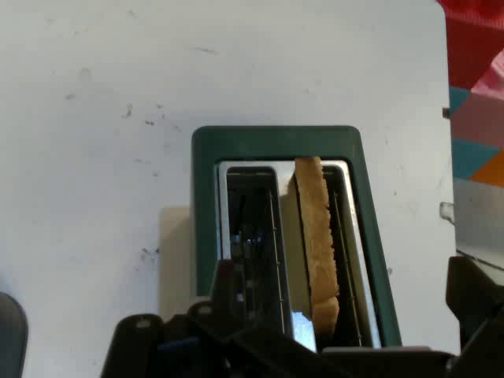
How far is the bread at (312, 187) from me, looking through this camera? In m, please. 0.273
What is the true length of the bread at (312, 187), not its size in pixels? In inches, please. 4.4
